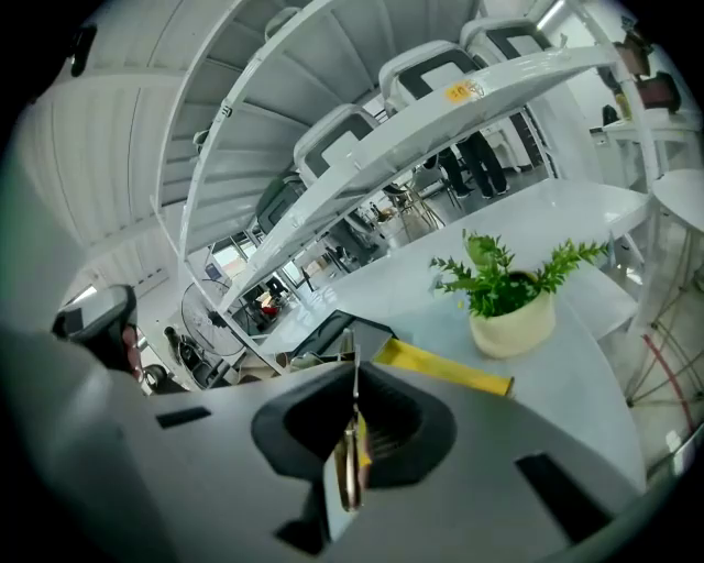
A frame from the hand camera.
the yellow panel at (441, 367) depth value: 21.7 centimeters
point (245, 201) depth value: 85.7 centimeters
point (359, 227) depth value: 232.2 centimeters
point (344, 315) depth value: 44.4 centimeters
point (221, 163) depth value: 46.0 centimeters
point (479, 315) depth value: 18.2 centimeters
